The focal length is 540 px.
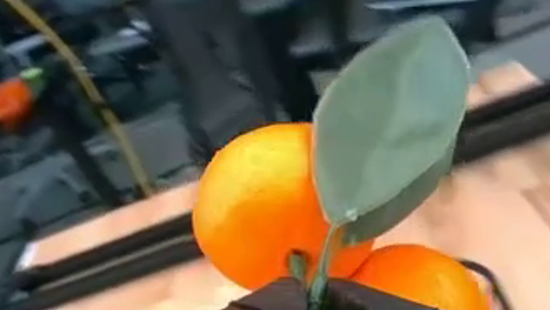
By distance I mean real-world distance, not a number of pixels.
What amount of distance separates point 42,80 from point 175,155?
775 millimetres

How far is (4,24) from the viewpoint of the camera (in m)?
2.885

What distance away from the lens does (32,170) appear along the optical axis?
3.171 meters

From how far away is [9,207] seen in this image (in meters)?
3.123

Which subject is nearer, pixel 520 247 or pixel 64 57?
pixel 520 247

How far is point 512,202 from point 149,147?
98.35 inches

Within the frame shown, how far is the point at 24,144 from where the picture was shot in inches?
111.04

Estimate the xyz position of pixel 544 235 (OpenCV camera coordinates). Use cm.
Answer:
(22.7, 6.8, 45.1)

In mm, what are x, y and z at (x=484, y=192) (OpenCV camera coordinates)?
(202, 37, 521)

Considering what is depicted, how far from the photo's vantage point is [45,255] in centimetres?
73.7

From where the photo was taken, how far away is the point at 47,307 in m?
0.645

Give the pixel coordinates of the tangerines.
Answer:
(257, 209)

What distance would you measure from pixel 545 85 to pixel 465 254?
0.223 metres

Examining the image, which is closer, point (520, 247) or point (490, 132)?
point (520, 247)

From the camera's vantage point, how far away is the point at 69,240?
0.751 metres

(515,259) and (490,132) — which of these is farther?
(490,132)

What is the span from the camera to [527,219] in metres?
0.473

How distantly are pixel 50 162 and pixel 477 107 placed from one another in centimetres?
281.1
